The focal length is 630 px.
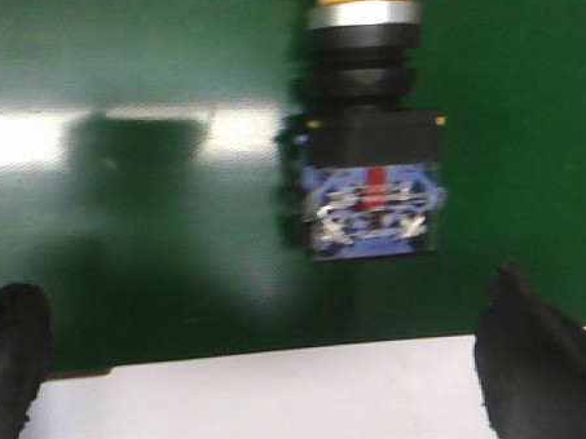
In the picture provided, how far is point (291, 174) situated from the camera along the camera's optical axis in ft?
0.61

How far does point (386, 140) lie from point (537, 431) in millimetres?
84

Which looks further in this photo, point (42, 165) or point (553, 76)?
point (553, 76)

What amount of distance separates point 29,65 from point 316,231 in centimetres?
9.1

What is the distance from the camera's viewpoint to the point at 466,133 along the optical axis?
0.20 metres

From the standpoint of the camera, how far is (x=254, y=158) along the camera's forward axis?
7.28 inches

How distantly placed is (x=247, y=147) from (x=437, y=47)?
6.6 cm

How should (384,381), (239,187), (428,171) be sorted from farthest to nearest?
(384,381), (239,187), (428,171)

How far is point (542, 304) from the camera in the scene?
0.311 feet

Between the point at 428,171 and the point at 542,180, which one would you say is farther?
the point at 542,180

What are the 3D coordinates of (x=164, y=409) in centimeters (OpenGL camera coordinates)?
(-3.9, -5.8, -19.6)

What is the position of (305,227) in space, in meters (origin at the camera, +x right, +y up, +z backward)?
(0.003, -0.002, -0.171)

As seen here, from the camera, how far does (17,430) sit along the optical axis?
3.99 inches

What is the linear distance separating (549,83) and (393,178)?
73 mm

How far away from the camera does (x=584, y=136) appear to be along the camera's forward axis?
0.669 feet

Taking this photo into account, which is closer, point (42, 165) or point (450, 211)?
point (42, 165)

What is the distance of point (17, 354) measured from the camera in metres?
0.10

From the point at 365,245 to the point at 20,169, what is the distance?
0.317 ft

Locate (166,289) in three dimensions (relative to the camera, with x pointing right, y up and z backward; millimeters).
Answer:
(-37, -20, -184)

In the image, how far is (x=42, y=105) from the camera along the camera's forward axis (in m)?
0.17

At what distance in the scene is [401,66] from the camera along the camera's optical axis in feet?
0.53

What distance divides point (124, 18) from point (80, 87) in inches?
0.90

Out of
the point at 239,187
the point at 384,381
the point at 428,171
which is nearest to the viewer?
the point at 428,171
